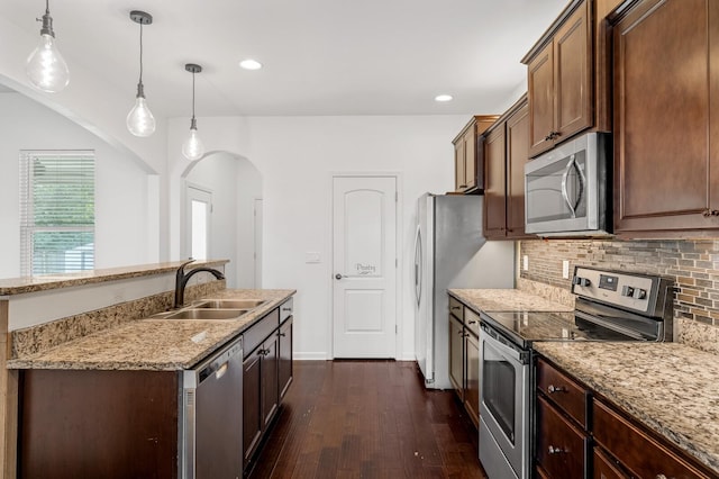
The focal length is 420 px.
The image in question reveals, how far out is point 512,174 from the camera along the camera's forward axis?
299 centimetres

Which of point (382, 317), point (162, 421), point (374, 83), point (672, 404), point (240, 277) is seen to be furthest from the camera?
point (240, 277)

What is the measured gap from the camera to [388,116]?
181 inches

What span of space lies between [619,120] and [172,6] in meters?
2.39

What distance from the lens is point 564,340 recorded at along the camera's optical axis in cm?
181

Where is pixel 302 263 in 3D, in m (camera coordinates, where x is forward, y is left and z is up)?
(4.64, 0.62, -0.27)

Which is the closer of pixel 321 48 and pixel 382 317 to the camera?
pixel 321 48

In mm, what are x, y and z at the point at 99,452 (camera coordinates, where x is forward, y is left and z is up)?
(1517, 933, -764)

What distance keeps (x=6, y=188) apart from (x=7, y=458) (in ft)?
13.7

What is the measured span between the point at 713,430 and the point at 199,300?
2802mm

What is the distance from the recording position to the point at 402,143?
4605 mm

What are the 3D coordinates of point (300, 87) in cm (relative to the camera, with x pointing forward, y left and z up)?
(372, 52, 134)

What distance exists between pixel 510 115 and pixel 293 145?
2.44m

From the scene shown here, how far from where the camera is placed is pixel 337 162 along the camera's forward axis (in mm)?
4629

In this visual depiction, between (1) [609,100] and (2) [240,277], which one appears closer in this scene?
(1) [609,100]

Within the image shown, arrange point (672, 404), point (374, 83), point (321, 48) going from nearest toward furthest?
point (672, 404) < point (321, 48) < point (374, 83)

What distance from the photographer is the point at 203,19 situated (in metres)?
2.58

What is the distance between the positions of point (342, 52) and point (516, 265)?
228cm

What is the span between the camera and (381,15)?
251cm

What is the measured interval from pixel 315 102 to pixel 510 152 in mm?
2026

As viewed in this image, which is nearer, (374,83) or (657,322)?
(657,322)

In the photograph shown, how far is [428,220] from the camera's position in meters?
3.67

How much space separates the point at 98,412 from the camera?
1.52m
